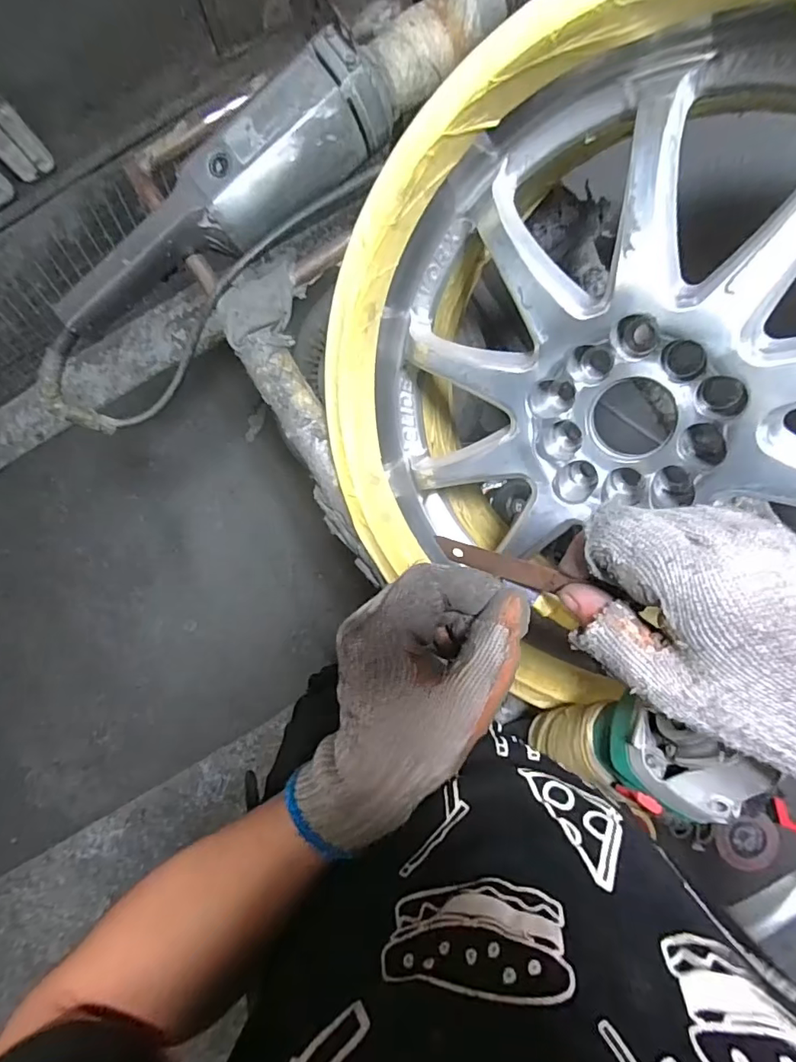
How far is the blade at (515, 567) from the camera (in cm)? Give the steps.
Edges: (436, 537), (565, 586)
Actual span parallel to the image plane ~ 7.3 cm
Span in the image = sqrt((565 - 436)**2 + (586 - 537)**2) = 138 px
Focal length ~ 510 px
Distance = focal length * actual span / span in the image = 510 * 7.3 / 138 = 27.0 cm
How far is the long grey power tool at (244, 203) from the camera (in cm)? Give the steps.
Edges: (86, 340), (372, 64)
Actual span parallel to the image plane ~ 37.0 cm
Span in the image = sqrt((372 - 86)**2 + (340 - 64)**2) = 397 px
Distance = focal length * actual span / span in the image = 510 * 37.0 / 397 = 47.5 cm
